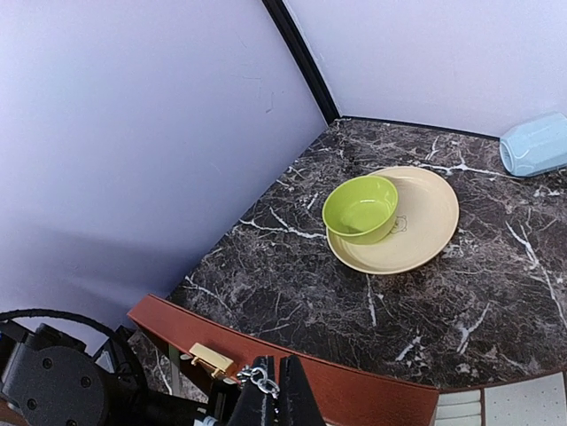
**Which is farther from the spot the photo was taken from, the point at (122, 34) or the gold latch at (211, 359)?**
the point at (122, 34)

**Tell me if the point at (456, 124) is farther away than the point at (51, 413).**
yes

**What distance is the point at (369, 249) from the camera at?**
roughly 16.3 inches

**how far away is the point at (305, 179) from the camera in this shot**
roughly 24.0 inches

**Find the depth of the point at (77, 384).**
roughly 4.8 inches

